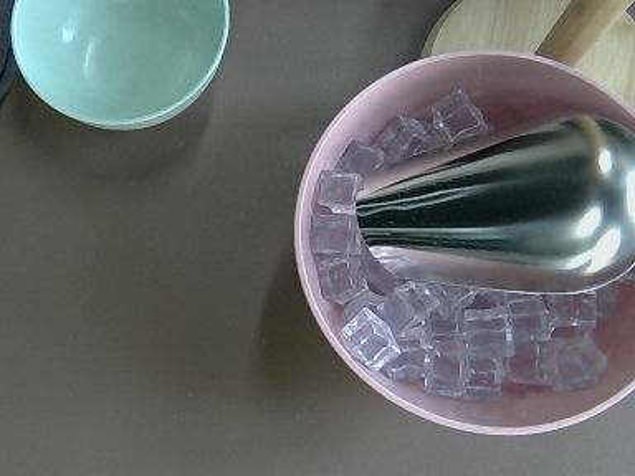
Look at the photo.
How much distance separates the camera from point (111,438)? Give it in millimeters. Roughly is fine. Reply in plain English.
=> Looks like 459 mm.
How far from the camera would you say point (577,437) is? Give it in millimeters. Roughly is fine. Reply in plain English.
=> It's 472 mm away.
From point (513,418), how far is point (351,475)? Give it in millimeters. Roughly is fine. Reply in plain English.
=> It comes to 112 mm.
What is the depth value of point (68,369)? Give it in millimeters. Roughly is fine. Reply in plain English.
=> Close to 467 mm.
